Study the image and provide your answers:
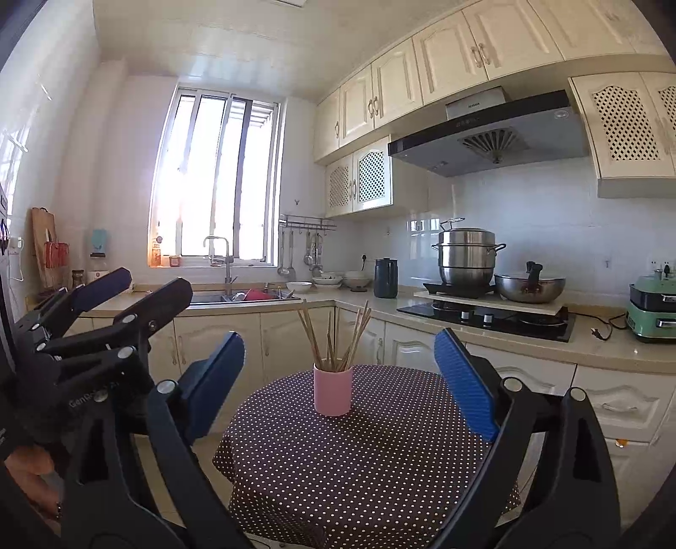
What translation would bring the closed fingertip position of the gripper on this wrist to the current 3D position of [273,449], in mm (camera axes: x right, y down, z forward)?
(-116, 294, 227)

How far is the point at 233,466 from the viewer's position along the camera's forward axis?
29.6 cm

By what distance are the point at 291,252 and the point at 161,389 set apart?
180.3cm

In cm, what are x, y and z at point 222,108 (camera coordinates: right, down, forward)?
(-88.5, -114.7, 159.3)

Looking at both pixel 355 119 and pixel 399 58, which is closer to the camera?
pixel 399 58

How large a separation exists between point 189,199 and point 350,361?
5.156 ft

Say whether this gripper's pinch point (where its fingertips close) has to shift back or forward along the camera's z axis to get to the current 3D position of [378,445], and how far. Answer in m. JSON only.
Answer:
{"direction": "forward", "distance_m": 0.249}

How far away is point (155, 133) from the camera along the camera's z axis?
4.074 feet

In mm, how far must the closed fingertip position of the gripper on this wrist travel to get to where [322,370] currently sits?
439

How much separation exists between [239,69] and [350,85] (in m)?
0.797

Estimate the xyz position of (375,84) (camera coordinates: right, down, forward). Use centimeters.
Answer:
(21.8, -104.6, 128.8)

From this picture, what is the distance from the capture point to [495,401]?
69 millimetres

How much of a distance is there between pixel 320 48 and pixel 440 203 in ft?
4.095

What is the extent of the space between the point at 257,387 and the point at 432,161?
56.67 inches

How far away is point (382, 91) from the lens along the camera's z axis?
1244 millimetres

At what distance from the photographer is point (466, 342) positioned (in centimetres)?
74.6

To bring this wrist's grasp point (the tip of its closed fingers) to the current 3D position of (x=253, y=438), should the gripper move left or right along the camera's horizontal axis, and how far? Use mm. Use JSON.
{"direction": "left", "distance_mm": 159}

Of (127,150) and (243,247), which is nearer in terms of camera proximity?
(127,150)

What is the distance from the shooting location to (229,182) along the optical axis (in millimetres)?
1675

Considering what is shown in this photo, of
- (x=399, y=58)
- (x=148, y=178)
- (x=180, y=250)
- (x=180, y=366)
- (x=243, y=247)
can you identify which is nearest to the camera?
(x=180, y=366)

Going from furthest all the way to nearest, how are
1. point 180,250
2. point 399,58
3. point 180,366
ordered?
point 180,250 > point 399,58 > point 180,366

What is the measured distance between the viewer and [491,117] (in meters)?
0.693

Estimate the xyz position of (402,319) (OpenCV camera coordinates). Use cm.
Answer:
(25.0, 23.7, 99.2)

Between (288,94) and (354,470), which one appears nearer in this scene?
(354,470)

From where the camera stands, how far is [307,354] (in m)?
1.313

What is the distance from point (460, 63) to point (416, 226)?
1057mm

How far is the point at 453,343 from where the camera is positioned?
10.2cm
